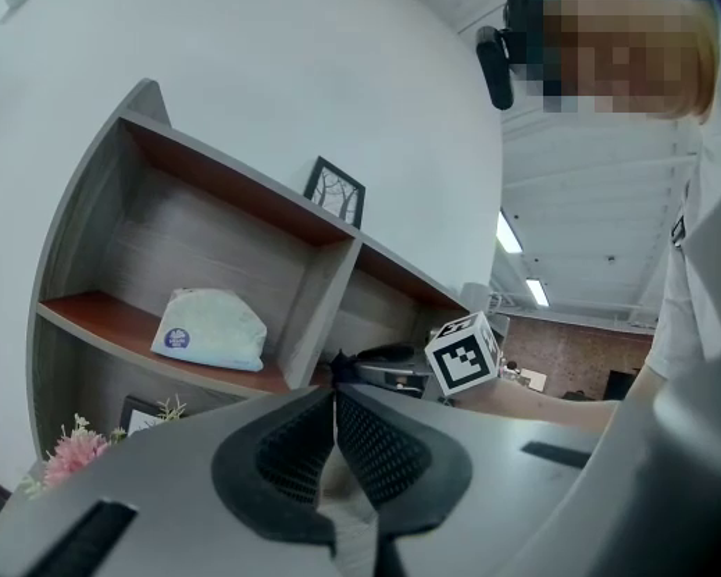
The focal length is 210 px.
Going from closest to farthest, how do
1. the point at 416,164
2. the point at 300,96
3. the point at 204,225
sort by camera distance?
the point at 204,225 → the point at 300,96 → the point at 416,164

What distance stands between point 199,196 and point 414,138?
0.520 meters

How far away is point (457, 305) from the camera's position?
406mm

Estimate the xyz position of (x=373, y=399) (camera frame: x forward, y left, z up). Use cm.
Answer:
(9.3, -0.7, -5.2)

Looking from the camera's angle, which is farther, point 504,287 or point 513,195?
point 504,287

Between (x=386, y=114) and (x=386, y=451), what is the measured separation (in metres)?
0.602

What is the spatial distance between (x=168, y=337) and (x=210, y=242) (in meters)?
0.164

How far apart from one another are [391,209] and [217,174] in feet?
1.141

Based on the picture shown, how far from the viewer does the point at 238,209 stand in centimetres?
27.9

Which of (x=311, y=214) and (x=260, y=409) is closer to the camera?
(x=260, y=409)

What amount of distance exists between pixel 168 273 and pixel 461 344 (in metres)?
0.402

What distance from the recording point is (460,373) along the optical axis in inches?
8.96

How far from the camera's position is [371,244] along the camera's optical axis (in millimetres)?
263

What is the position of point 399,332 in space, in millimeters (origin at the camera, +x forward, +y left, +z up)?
(496, -93, -106)

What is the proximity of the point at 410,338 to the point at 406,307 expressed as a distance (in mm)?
82

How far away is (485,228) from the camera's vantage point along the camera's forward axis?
0.684 metres

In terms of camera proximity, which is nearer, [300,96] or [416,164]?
[300,96]

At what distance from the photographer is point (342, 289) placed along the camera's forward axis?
25.1 centimetres

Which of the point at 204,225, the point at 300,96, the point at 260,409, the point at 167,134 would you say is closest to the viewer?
the point at 260,409

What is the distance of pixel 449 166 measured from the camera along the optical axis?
55.6 cm

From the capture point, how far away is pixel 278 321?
1.100 ft

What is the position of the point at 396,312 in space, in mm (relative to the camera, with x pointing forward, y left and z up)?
(483, -84, -55)

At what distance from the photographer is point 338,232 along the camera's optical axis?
10.05 inches
